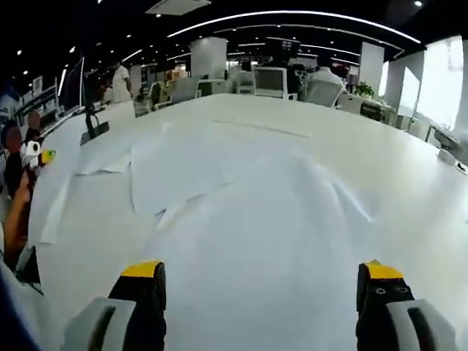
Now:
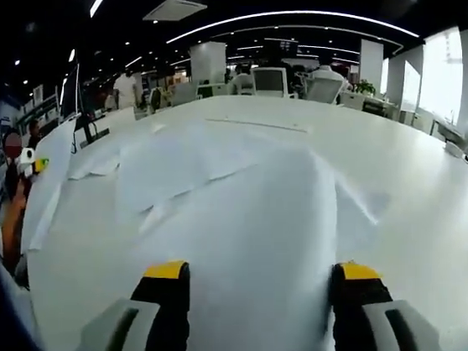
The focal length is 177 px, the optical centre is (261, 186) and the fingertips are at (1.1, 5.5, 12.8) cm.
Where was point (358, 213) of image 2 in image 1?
[356, 217]
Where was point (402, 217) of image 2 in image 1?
[394, 222]
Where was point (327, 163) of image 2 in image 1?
[327, 169]
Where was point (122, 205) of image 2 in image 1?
[137, 203]
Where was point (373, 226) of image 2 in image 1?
[367, 231]
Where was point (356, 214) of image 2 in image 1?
[353, 218]
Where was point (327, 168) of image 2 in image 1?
[328, 174]
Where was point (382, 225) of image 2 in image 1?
[374, 230]
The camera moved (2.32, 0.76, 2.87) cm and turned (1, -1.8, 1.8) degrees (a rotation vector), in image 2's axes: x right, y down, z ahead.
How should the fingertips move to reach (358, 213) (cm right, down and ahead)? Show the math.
Same point in image 1: (356, 217)
Lens distortion: too large to triangulate
Depth by eye: about 16.2 cm
Right of the camera: about 10.1 cm
Down from the camera: about 2.8 cm
From the fingertips = (right, down, depth) - fingertips = (10.1, 2.8, 16.2) - (1.1, 5.5, 12.8) = (9.0, -2.7, 3.4) cm
Is that point where the fingertips would close? no
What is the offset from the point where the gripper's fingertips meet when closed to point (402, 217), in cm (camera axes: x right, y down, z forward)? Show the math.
Same point in image 1: (394, 222)
Lens distortion: too large to triangulate
Depth by eye: about 15.3 cm
Right of the camera: about 16.2 cm
Down from the camera: about 3.5 cm
From the fingertips = (right, down, depth) - fingertips = (16.2, 3.5, 15.3) - (1.1, 5.5, 12.8) = (15.1, -2.0, 2.5) cm
Is that point where the fingertips would close? no
